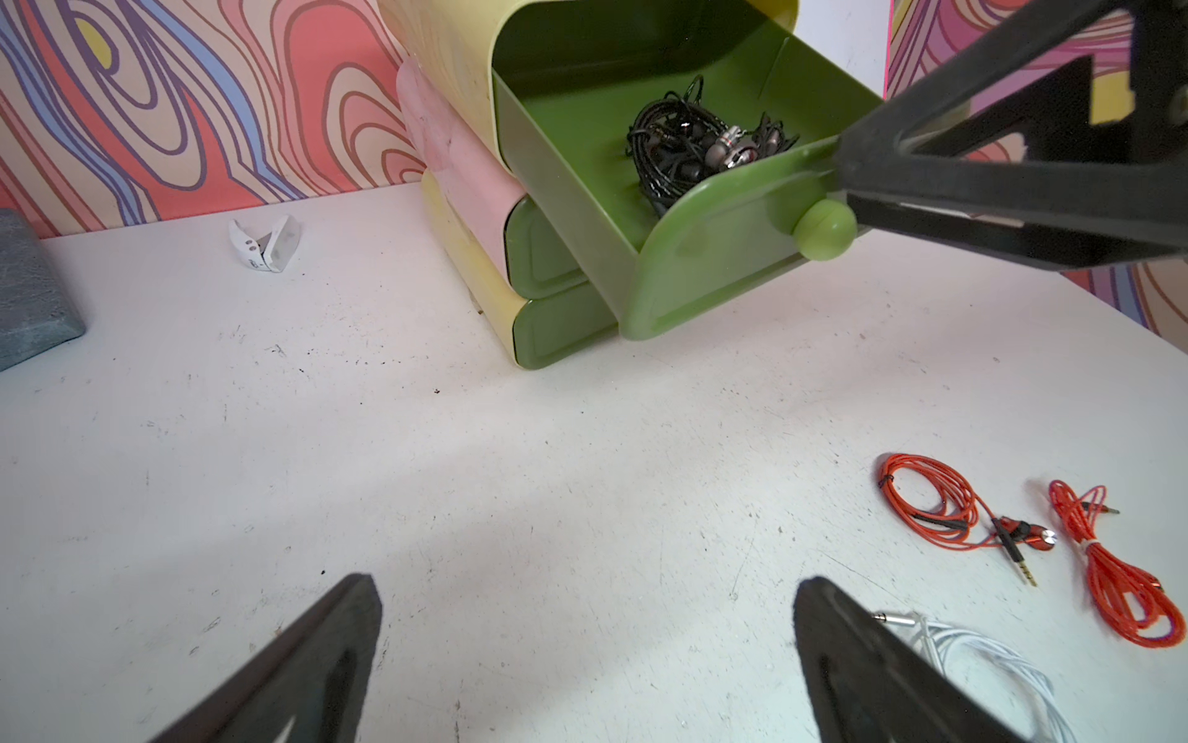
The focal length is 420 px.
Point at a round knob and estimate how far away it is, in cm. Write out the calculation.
Pixel: (827, 229)
Endpoints: (806, 211), (845, 251)
Size in pixels = sqrt((845 - 806)**2 + (251 - 211)**2) = 56 px
Real size ~ 2.2 cm
Depth = focal length * real size / size in pixels = 420 * 2.2 / 56 = 16.5 cm
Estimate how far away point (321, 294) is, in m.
0.372
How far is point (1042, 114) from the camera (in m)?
0.148
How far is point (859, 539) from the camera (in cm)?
27.9
